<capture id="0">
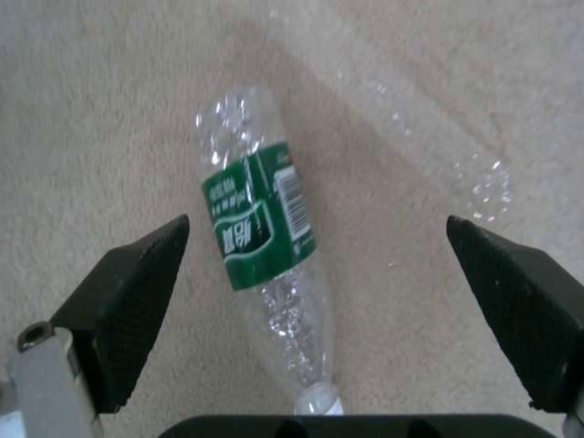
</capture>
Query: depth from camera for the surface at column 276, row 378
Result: approximately 20.0 cm
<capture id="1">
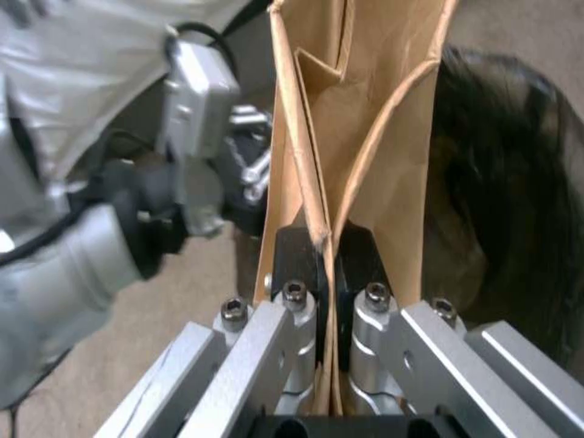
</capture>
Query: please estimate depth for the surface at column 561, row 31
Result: approximately 63.1 cm
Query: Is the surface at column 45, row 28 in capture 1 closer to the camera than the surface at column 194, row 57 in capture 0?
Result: no
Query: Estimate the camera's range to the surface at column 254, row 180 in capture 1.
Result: approximately 30.7 cm
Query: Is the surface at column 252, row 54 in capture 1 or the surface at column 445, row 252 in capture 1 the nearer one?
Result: the surface at column 445, row 252 in capture 1
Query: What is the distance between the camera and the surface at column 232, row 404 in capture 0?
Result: approximately 20.0 cm
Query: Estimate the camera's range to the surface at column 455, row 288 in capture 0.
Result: approximately 22.4 cm
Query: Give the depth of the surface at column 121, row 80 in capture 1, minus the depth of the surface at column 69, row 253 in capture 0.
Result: 34.3 cm
